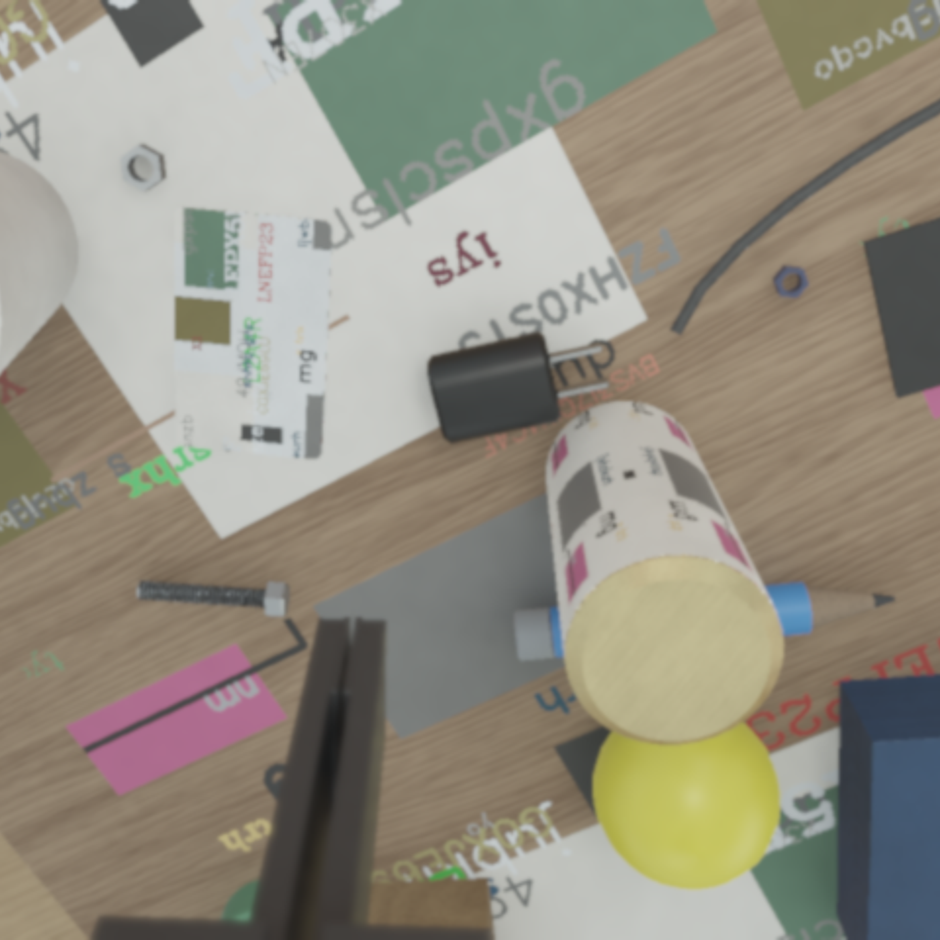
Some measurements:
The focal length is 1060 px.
Operator: the 3d offset from hand to the ball @ (688, 805) in hand frame
A. 9.3 cm to the left; 16.5 cm down; 17.5 cm forward
B. 9.3 cm to the right; 16.5 cm up; 17.5 cm forward
C. 9.3 cm to the left; 16.5 cm up; 17.5 cm forward
D. 9.3 cm to the right; 16.5 cm down; 17.5 cm forward
Robot: D.
Operator: How far back from the lens is the plug @ (500, 386)?
A. 70.5 cm
B. 35.2 cm
Robot: B.
Operator: quick check: the nut @ (134, 175) left or right of the tool tip
A. left
B. right
Robot: A.
Operator: Which is closer to your fingertips, the nut @ (799, 284) or the point at (502, 882)?
A. the nut @ (799, 284)
B. the point at (502, 882)
Robot: A.
Operator: How far are you from the can @ (655, 582)? Measure from the fingertips.
A. 2.8 cm
B. 13.1 cm
C. 1.3 cm
D. 6.1 cm
Robot: B.
Operator: By how much should the gripper move forward to bring its tips level with the bolt @ (218, 596)?
A. 89.0 cm
B. 12.3 cm
C. 46.0 cm
D. 23.7 cm
Robot: D.
